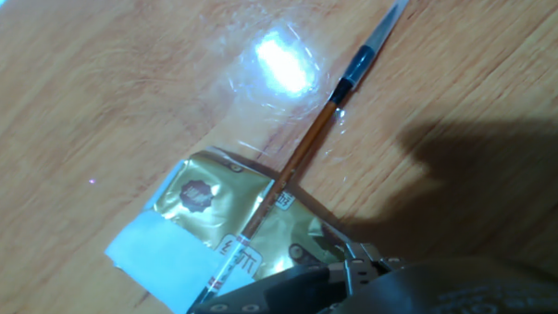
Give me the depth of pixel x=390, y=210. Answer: 28.5 centimetres.
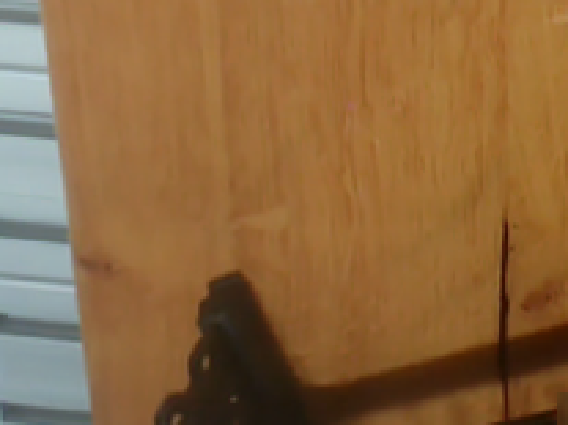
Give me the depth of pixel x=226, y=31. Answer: 43.8 centimetres.
